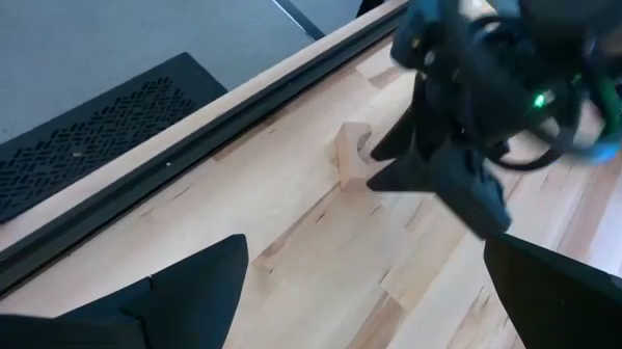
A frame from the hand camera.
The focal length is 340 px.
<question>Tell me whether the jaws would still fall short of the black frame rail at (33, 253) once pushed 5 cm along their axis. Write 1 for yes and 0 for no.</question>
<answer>1</answer>
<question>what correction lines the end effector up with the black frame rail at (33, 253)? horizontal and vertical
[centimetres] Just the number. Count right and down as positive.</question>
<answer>[-21.7, 6.3]</answer>
